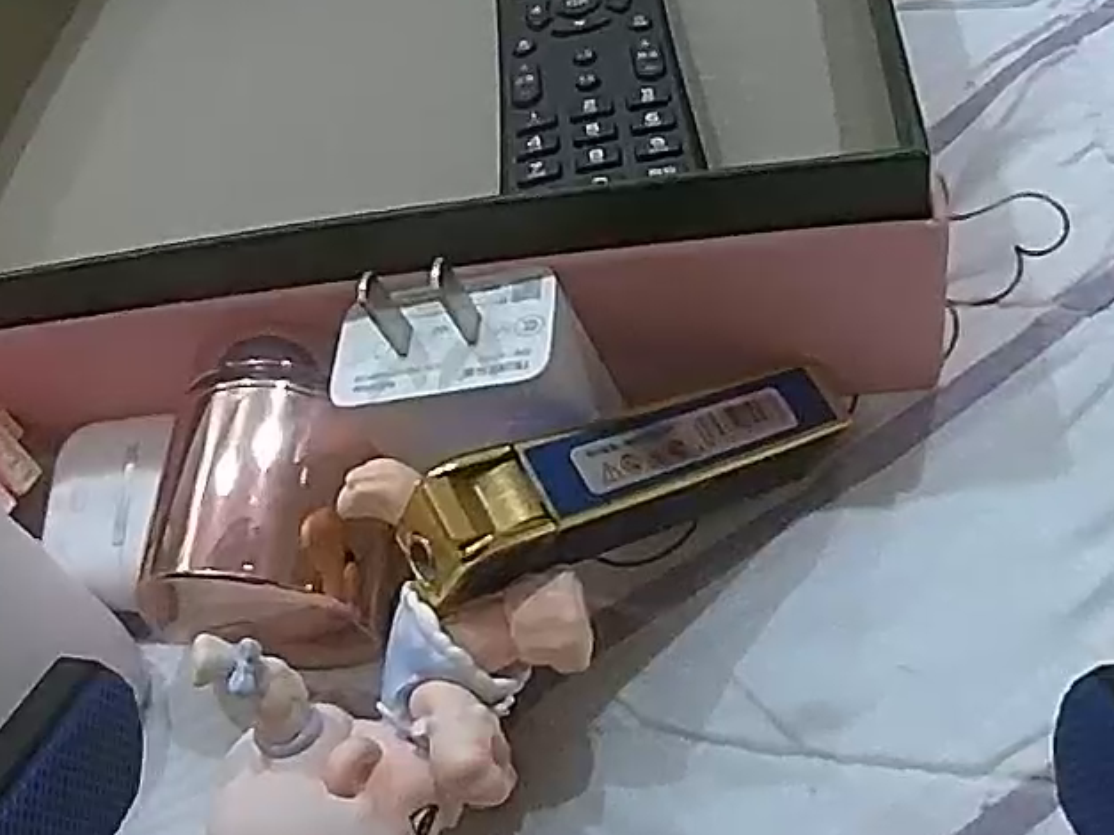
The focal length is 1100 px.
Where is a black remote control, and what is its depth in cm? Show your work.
Position in the image: (596, 54)
Endpoints: (497, 61), (673, 42)
Size in pixels = sqrt((673 - 497)^2 + (61 - 42)^2) = 177 px
True size: about 4.4 cm
Distance = focal length * true size / size in pixels = 1100 * 4.4 / 177 = 27.3 cm
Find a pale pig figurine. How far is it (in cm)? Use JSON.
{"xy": [347, 818], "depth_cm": 14.5}
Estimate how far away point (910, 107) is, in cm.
16.8
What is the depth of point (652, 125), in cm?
23.3
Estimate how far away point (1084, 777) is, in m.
0.100
